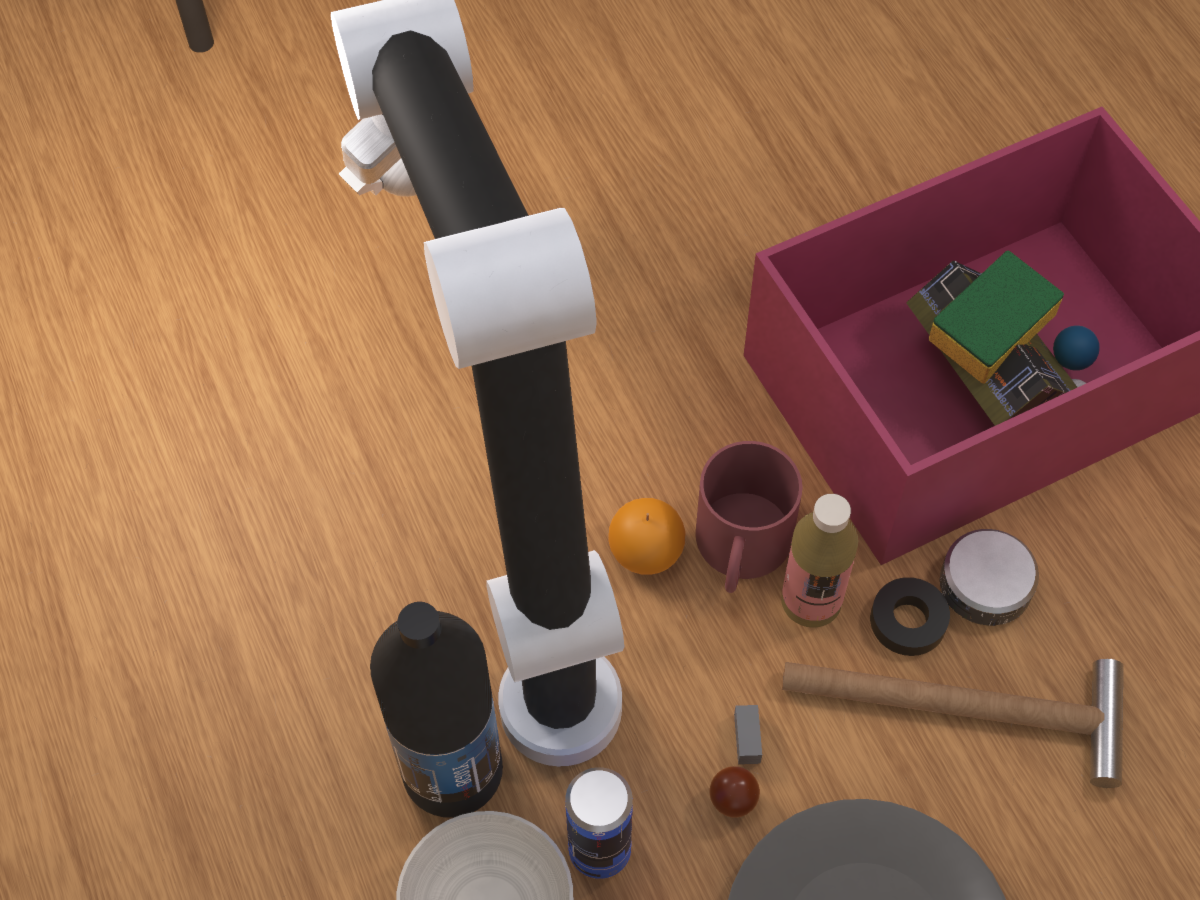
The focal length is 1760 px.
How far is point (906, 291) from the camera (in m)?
1.776
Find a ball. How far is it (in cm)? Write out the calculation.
Pixel: (734, 791)
Edges: (717, 774), (752, 809)
Span in the image = sqrt((752 - 717)^2 + (809 - 774)^2) = 49 px
True span: about 4.1 cm
Distance = focal length * true span / span in the image = 1760 * 4.1 / 49 = 147.3 cm
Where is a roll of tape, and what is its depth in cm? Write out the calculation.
Pixel: (900, 633)
Edges: (873, 602), (945, 631)
Span in the image = sqrt((945 - 873)^2 + (631 - 602)^2) = 78 px
True span: about 6.9 cm
Distance = focal length * true span / span in the image = 1760 * 6.9 / 78 = 155.7 cm
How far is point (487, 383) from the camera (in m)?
1.137
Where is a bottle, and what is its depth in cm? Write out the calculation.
Pixel: (820, 563)
Edges: (790, 552), (851, 568)
Span in the image = sqrt((851 - 790)^2 + (568 - 552)^2) = 63 px
True span: about 5.3 cm
Distance = focal length * true span / span in the image = 1760 * 5.3 / 63 = 148.1 cm
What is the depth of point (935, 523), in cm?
160.4
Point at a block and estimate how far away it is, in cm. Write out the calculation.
Pixel: (748, 734)
Edges: (745, 705), (750, 763)
Span in the image = sqrt((750 - 745)^2 + (763 - 705)^2) = 58 px
True span: about 5.1 cm
Distance = focal length * true span / span in the image = 1760 * 5.1 / 58 = 154.8 cm
